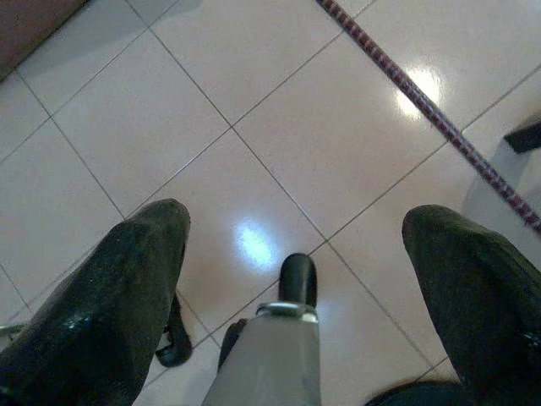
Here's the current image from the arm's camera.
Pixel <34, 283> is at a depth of 73 cm.
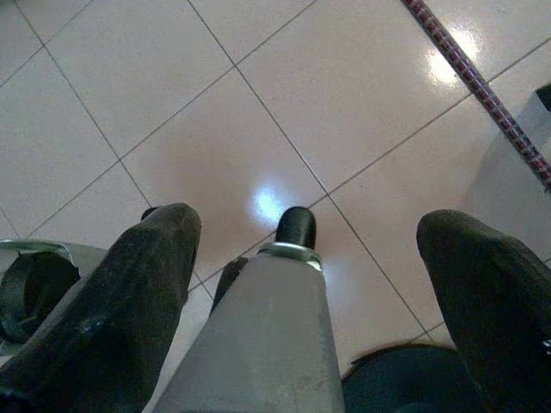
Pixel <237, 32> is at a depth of 63 cm.
